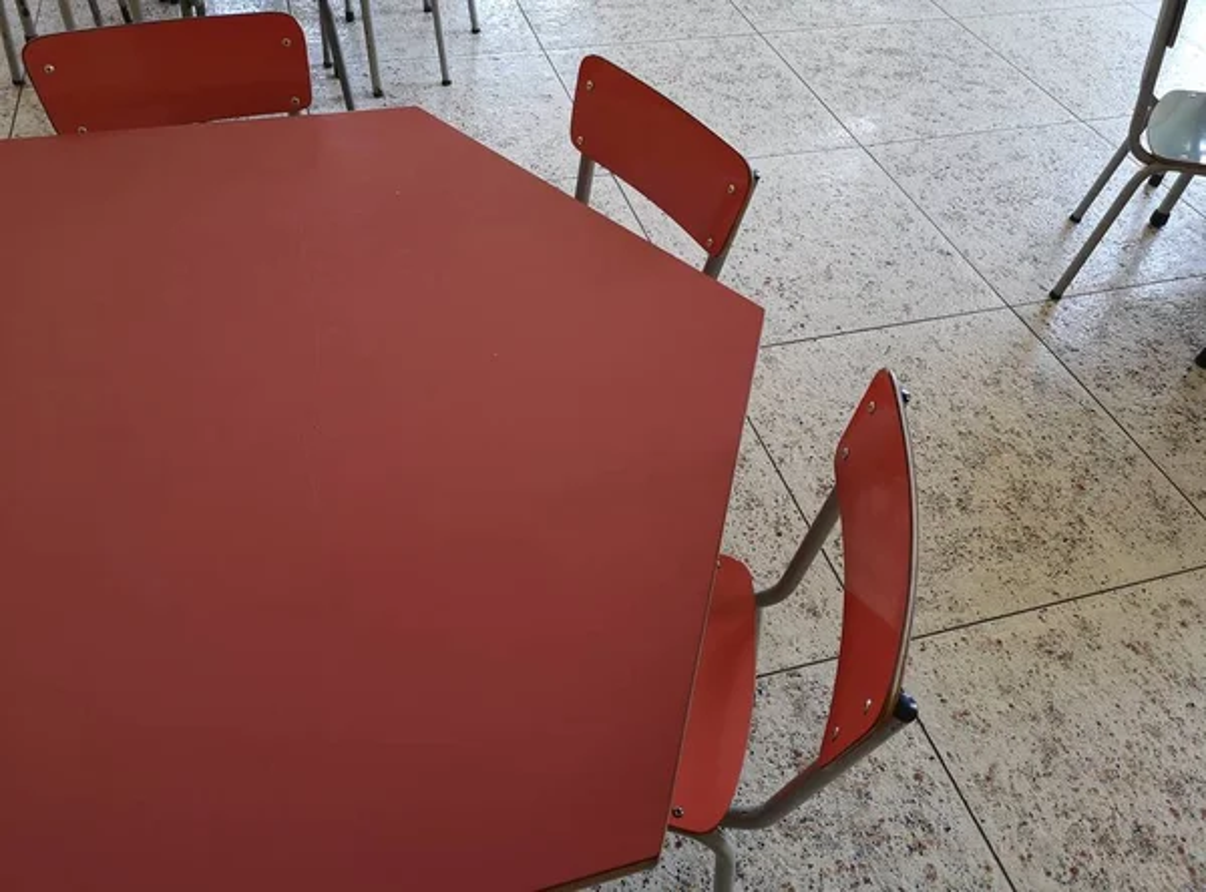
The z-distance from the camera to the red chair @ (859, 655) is 116 cm.
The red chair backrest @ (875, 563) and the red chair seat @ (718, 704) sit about 26 cm from each other.
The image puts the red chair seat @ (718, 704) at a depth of 134 cm.
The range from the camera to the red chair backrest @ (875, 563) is 118 cm.
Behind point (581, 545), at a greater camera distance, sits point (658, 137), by 39 cm.
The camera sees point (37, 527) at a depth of 114 cm.
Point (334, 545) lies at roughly 114 cm from the camera.
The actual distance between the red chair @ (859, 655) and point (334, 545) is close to 46 cm.
